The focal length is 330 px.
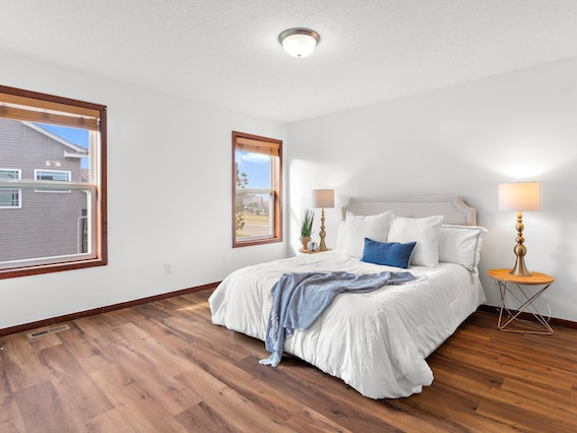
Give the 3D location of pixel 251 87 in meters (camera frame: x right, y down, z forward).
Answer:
(-0.43, -1.50, 3.88)

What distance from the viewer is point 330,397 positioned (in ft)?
6.58

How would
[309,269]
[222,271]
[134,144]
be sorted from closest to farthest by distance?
[309,269] → [134,144] → [222,271]

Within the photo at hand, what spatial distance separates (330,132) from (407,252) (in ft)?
8.12

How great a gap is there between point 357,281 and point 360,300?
1.46 ft

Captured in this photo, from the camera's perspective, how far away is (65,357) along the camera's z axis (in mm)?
2633

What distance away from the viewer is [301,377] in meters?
2.25

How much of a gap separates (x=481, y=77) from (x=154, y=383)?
4.12m

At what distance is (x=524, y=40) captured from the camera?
105 inches

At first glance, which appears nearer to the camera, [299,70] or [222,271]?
[299,70]

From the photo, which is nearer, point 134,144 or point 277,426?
point 277,426

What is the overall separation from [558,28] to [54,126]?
4568mm

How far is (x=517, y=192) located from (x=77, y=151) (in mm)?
4360

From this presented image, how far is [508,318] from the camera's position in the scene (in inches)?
129

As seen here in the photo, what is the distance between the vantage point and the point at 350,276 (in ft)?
8.90

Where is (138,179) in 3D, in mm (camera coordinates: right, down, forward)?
(-1728, -429, 3909)

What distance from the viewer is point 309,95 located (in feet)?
13.5

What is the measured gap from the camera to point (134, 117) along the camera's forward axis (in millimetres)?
3856

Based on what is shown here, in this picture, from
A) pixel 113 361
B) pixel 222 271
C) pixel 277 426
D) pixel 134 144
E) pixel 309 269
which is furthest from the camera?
pixel 222 271

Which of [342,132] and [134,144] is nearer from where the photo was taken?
[134,144]

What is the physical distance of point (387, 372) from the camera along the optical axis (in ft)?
6.44

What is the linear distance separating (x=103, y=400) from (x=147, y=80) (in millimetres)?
3107

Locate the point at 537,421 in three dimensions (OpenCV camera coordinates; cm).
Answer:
(134, 110, 173)
